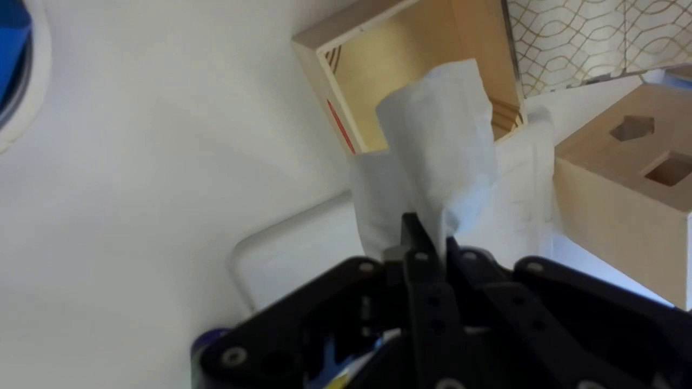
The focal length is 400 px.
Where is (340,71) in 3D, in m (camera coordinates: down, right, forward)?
(-0.095, -0.007, 0.302)

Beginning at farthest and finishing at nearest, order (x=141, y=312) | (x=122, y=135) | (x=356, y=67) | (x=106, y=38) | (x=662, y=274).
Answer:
(x=662, y=274) > (x=141, y=312) > (x=356, y=67) > (x=122, y=135) > (x=106, y=38)

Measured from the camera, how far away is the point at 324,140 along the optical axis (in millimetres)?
325

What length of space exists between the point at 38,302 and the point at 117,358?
0.082m

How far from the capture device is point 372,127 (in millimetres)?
331

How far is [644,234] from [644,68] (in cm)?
19.0

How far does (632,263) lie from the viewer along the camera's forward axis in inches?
15.71

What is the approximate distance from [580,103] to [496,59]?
17.3cm

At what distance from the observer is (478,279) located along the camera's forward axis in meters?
0.113

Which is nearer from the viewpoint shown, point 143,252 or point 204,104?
point 204,104

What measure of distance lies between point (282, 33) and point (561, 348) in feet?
0.859

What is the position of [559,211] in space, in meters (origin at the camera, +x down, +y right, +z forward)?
(0.018, 0.247, 0.466)

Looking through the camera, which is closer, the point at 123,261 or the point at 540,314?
the point at 540,314

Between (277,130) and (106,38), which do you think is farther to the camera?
(277,130)

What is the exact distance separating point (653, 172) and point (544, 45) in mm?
204

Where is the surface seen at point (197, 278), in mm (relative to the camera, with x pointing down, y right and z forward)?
(70, -129, 339)

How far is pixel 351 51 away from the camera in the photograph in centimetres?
29.8

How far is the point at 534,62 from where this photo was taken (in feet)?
0.818

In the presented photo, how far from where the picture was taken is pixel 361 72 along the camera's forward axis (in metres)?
0.307

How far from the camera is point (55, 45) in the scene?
0.237 metres

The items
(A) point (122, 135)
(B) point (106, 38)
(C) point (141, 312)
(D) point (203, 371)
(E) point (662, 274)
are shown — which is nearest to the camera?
(D) point (203, 371)

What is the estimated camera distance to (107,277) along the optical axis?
1.016ft

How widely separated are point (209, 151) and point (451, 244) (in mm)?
216
